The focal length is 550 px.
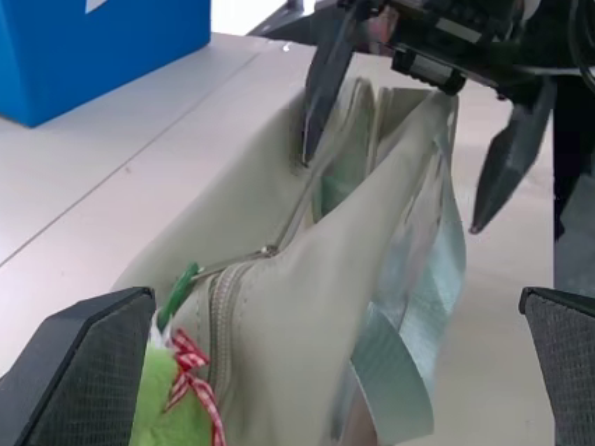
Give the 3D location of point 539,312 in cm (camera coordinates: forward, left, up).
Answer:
(9.4, -4.2, -1.6)

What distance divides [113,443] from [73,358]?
1.8 centimetres

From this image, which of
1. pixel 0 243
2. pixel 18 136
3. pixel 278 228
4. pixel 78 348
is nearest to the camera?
pixel 78 348

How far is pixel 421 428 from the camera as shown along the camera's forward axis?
194 millimetres

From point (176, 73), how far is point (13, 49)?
0.220 meters

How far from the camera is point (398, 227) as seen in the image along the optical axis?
206mm

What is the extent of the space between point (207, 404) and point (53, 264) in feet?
0.978

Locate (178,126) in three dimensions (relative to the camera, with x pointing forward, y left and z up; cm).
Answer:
(58.1, 12.4, 10.0)

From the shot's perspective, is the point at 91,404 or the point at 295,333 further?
the point at 295,333

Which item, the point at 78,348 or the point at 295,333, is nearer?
the point at 78,348

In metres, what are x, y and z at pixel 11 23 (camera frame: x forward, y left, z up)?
(0.505, 0.258, 0.181)

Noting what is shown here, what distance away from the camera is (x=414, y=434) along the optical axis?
0.193 meters

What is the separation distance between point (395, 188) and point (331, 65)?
0.252ft

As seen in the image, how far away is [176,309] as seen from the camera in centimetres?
15.3

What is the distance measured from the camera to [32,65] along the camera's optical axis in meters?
0.537

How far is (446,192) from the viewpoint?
0.839 feet

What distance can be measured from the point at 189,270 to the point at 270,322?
3.2 centimetres

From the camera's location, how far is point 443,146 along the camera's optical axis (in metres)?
0.241

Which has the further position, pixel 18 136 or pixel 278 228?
pixel 18 136

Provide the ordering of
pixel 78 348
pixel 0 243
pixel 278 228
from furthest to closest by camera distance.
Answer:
pixel 0 243
pixel 278 228
pixel 78 348

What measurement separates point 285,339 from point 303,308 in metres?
0.010

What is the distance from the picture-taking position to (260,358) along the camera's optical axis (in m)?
0.147

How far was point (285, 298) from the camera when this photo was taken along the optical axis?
0.506ft
